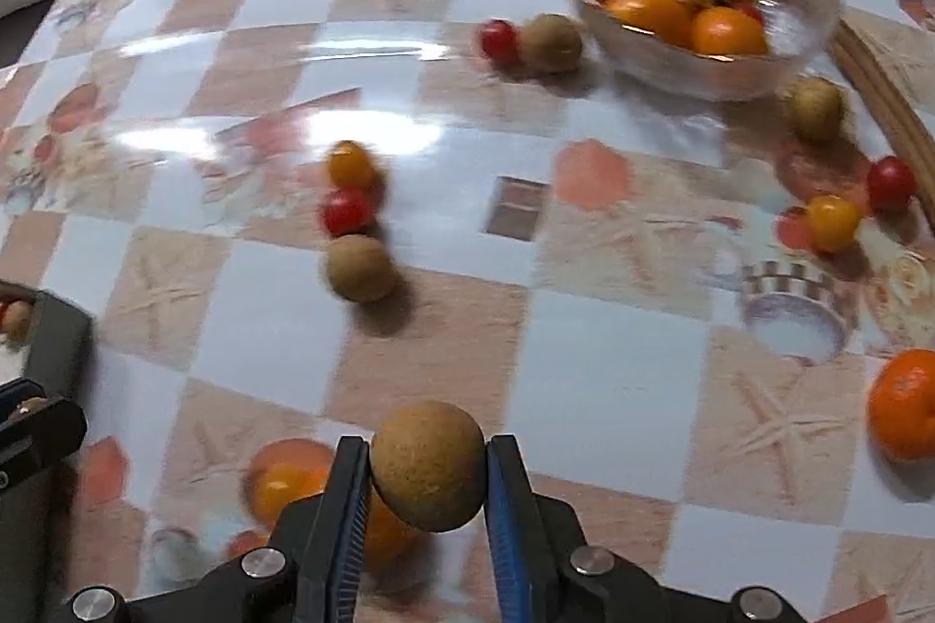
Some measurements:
Tell me if the brown fruit at [429, 476] would slide into a 2 inches opening without touching the sides. Answer: yes
Which is nearer to us in this shot, the orange at [721, 30] or the brown fruit at [429, 476]? Answer: brown fruit
How far does the orange at [721, 30] sit from the brown fruit at [429, 476], in inches? Round it. Leave out the unit. Answer: 8
